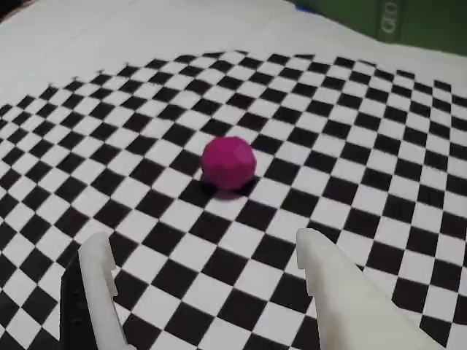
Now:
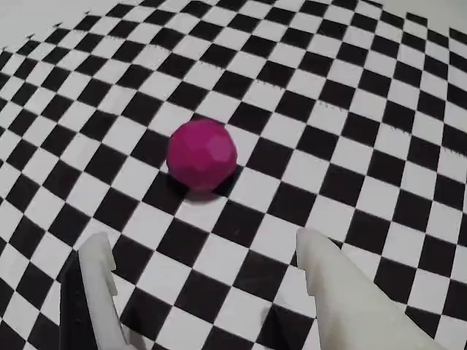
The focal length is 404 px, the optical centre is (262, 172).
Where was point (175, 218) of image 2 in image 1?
[205, 210]
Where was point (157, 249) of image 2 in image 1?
[189, 232]
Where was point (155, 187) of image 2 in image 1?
[189, 188]
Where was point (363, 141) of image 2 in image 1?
[357, 161]
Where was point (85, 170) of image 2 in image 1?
[129, 176]
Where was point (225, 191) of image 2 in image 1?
[246, 193]
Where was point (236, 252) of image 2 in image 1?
[254, 234]
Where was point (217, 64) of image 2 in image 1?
[239, 107]
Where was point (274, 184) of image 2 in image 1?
[286, 189]
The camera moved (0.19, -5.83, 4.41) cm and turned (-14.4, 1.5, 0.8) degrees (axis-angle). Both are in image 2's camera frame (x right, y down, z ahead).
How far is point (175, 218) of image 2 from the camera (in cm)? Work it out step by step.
In image 1: (205, 210)
Lens distortion: small
With the camera's turn undone = (205, 210) rotated by (14.4, -1.5, -0.8) degrees = (193, 109)
Disparity in y = 109 - 218 = -109 px
Pixels from centre = 109 - 172 = -63 px
Depth = (focal length * move down - pixels from centre * move ahead) / disparity = (404 * (-5.83) - (-63) * 4.41) / (-109) = (-2355.32 - (-277.83)) / (-109) = -2077.49 / (-109) = 19.1 cm
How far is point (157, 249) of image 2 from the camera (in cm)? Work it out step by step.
In image 1: (189, 232)
Lens distortion: too large to triangulate
Depth ~ 18.1 cm
